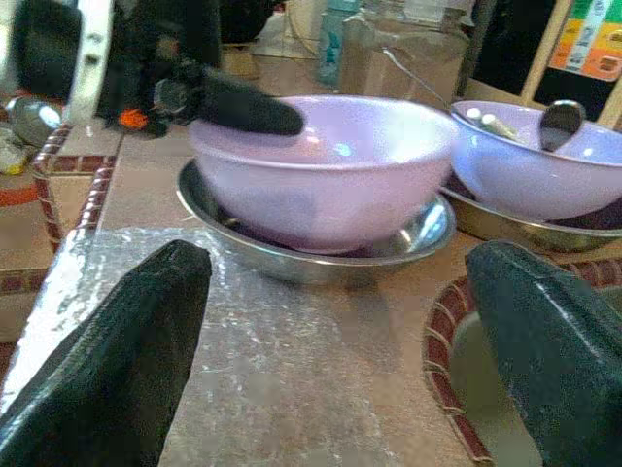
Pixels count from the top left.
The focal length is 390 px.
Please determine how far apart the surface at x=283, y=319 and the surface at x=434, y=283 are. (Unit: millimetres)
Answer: 92
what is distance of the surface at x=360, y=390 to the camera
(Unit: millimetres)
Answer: 155
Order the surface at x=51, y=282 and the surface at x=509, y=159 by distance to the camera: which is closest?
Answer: surface at x=51, y=282
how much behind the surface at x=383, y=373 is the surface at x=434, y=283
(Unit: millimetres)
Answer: 56
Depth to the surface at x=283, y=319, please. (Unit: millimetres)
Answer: 183
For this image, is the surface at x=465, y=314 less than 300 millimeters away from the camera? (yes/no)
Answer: Yes
